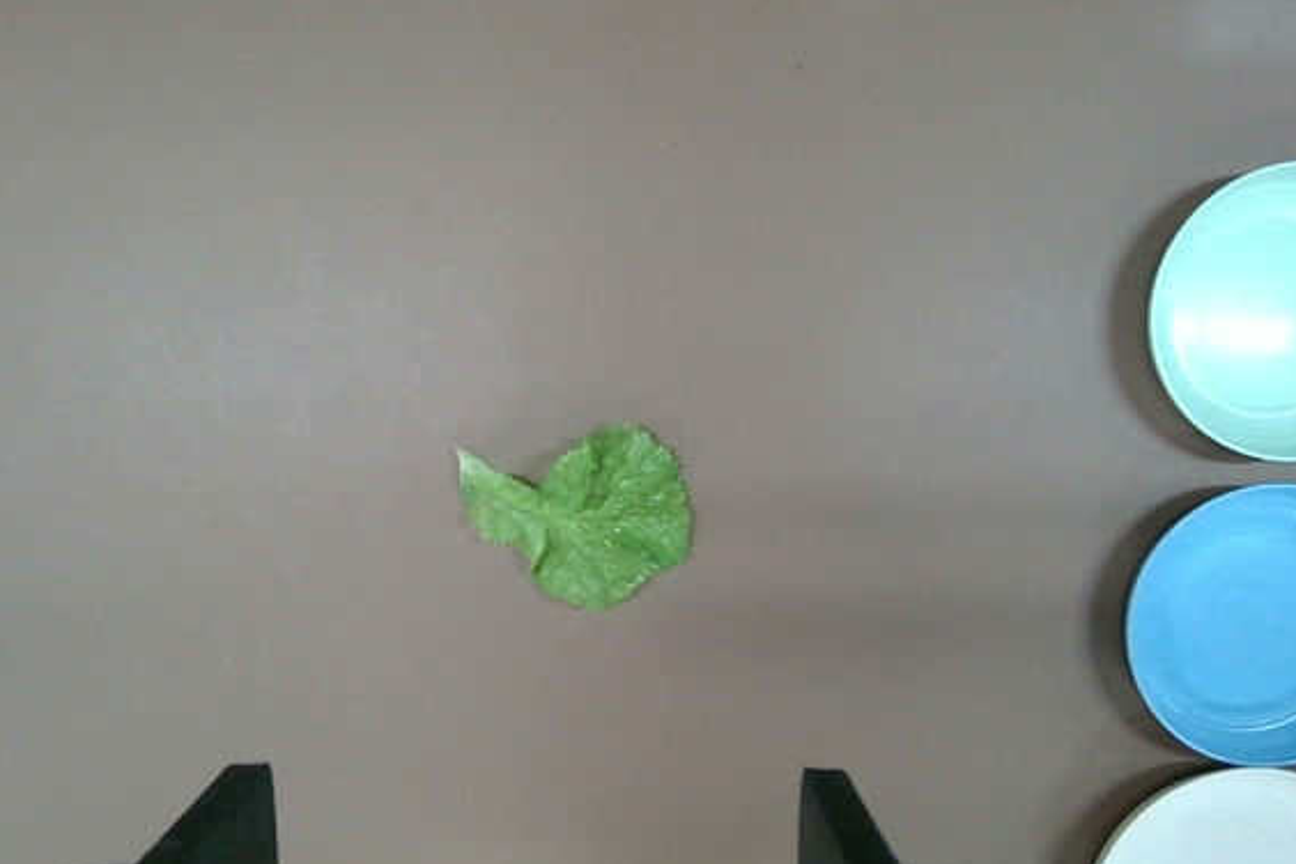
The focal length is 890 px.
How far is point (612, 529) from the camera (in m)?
0.612
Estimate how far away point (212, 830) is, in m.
0.127
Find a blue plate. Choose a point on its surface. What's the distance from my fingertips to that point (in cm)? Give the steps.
Where the fingertips would meet: at (537, 820), depth: about 16.4 cm
Blue plate: at (1225, 594), depth: about 61.4 cm
Ahead = object depth - fingertip depth = 61.4 - 16.4 = 45.0 cm
Right of the fingertips: about 45.1 cm
Down from the fingertips: about 1.5 cm
Straight-line distance = sqrt(ahead^2 + right^2 + down^2) = sqrt(45.0^2 + 45.1^2 + 1.5^2) = 63.7 cm
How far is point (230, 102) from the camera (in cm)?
59.9
